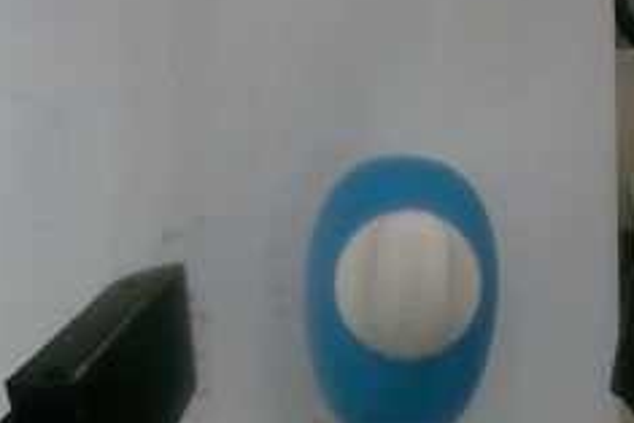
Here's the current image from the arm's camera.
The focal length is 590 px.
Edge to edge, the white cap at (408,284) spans 33 millimeters.
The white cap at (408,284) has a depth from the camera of 124 millimeters.
